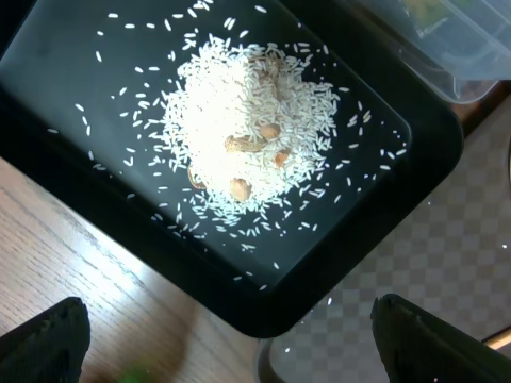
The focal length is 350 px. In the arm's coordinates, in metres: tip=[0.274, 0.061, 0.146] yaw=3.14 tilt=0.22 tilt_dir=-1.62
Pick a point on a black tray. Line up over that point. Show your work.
Black tray: at (9, 78)
Where the gripper would land: (225, 189)
Gap right in the image ≈ -0.144 m
Gap up in the image ≈ 0.074 m
Image right, in the arm's axes = (cos(yaw), sin(yaw)) = (cos(3.14), sin(3.14)) = (-1.000, 0.002)
Image up, in the arm's axes = (-sin(yaw), cos(yaw)) = (-0.002, -1.000)
Move = gap right × image right + gap up × image up = -0.144 × (-1.000, 0.002) + 0.074 × (-0.002, -1.000) = (0.144, -0.074) m
Target = tip + move = (0.274, 0.061) + (0.144, -0.074) = (0.418, -0.013) m
Distance to move = √(0.144² + (-0.074)²) = 0.162 m
Lined up already (within 0.02 m)? 0.162 ≥ 0.02, so no
